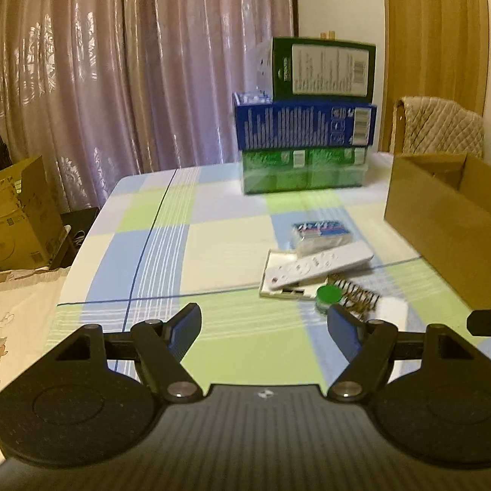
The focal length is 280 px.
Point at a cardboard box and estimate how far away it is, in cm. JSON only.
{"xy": [29, 237], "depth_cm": 78.7}
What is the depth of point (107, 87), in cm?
114.3
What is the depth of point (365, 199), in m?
0.55
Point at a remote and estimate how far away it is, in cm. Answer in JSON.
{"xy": [340, 258], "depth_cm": 36.4}
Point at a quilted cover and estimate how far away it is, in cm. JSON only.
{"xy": [438, 127], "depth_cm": 70.4}
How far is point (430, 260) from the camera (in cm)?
37.7
